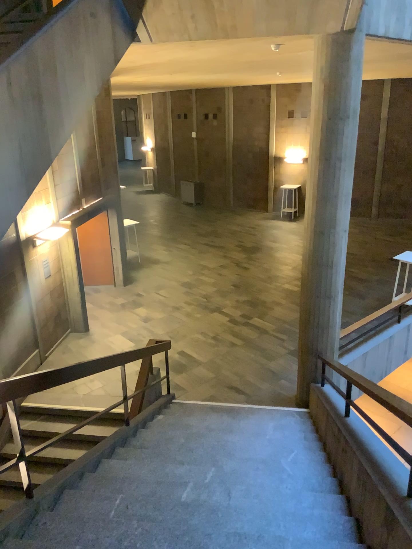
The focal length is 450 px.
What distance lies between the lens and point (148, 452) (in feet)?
13.0

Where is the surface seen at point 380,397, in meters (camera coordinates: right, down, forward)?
(1.05, 0.77, 2.74)

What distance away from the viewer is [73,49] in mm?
3602

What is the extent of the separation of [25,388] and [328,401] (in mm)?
2775

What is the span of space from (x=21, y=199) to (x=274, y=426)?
3.53 metres

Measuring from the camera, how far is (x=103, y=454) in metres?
3.81

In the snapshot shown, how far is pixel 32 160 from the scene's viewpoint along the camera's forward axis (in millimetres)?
2980

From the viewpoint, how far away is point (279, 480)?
3436 millimetres

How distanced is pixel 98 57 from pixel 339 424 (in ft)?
12.8

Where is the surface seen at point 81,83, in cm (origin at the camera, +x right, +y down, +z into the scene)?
(-105, -156, 385)

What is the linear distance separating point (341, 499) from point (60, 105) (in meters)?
3.47

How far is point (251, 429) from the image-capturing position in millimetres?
4828

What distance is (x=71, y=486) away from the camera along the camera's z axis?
3.19m

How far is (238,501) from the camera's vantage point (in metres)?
3.05

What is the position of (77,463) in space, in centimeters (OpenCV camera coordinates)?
(-96, 146, 341)

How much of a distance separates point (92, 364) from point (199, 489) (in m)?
1.17

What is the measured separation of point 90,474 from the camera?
3414 mm
